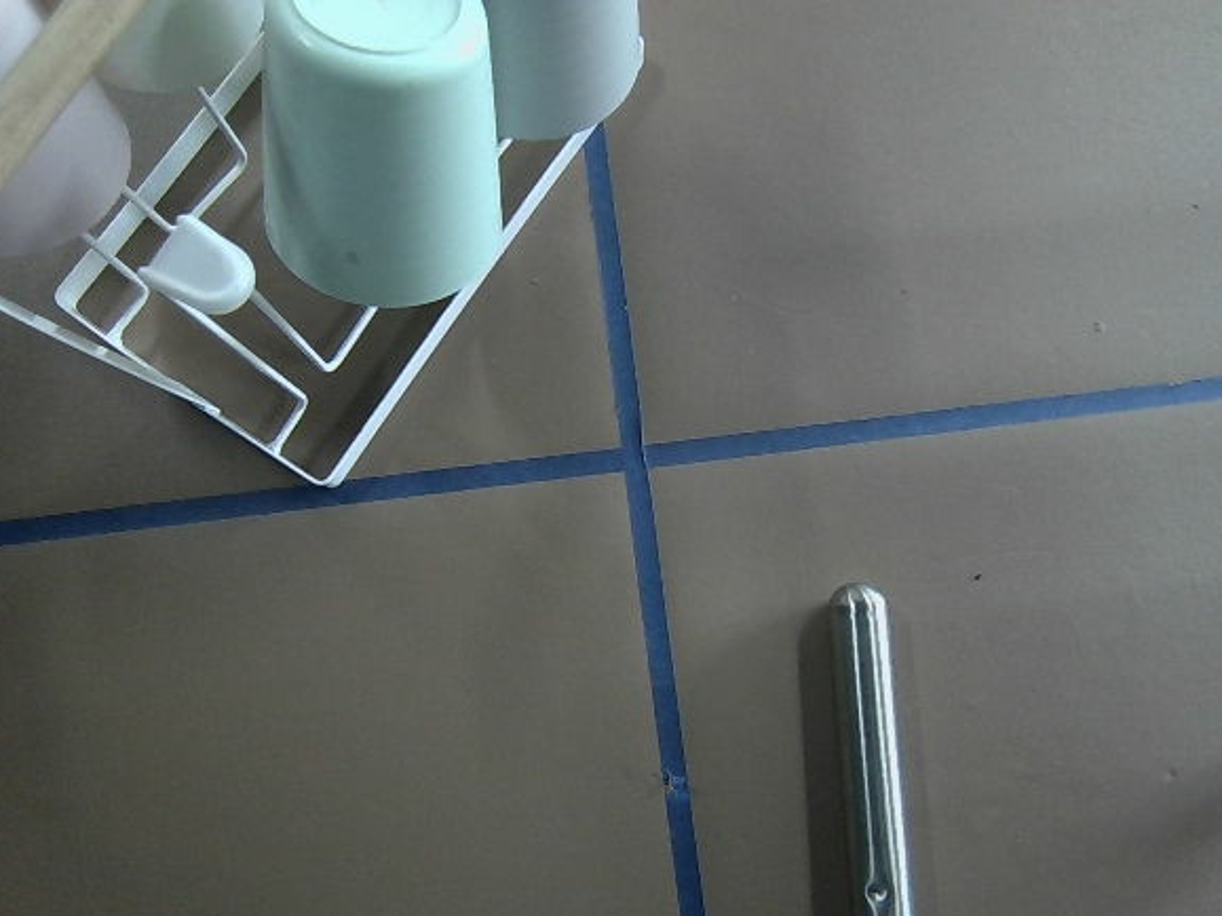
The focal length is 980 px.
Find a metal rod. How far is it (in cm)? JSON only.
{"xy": [883, 895], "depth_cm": 37.8}
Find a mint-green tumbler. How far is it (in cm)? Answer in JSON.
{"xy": [380, 199], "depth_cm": 27.8}
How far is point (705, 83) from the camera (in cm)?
41.9
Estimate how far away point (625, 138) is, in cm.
41.5
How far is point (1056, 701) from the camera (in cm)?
40.7
